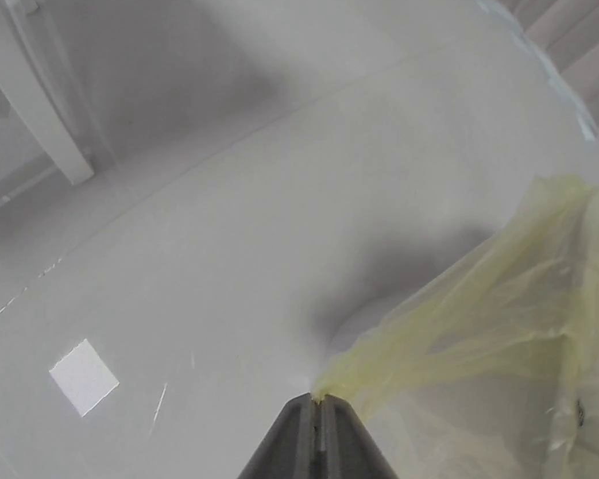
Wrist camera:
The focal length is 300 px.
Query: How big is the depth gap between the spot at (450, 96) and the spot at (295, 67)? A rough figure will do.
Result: 9 centimetres
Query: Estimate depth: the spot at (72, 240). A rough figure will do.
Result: 25 centimetres
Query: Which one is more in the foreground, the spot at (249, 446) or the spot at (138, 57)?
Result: the spot at (249, 446)
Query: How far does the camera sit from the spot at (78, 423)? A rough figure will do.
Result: 20 centimetres
